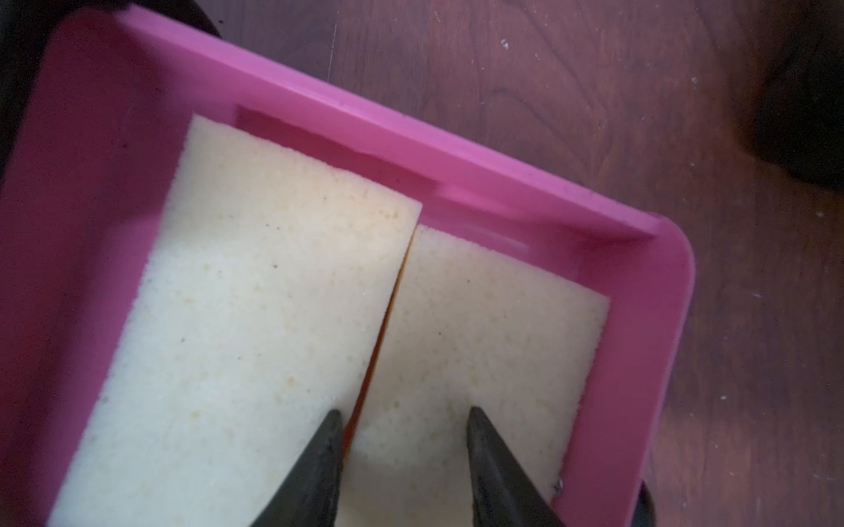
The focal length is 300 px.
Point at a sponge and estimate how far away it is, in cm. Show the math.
Location: (493, 319)
Edge pixels: (372, 373), (571, 430)
Size in the image = √((571 - 372)² + (430 - 373)²) = 207 px
Actual size ≈ 6.8 cm
Depth = focal length · actual size / size in the image = 300 · 6.8 / 207 = 9.9 cm
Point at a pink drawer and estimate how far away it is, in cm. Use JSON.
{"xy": [320, 100], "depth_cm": 7.9}
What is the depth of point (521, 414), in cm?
9.5
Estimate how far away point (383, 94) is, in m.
0.170
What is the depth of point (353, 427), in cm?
9.1
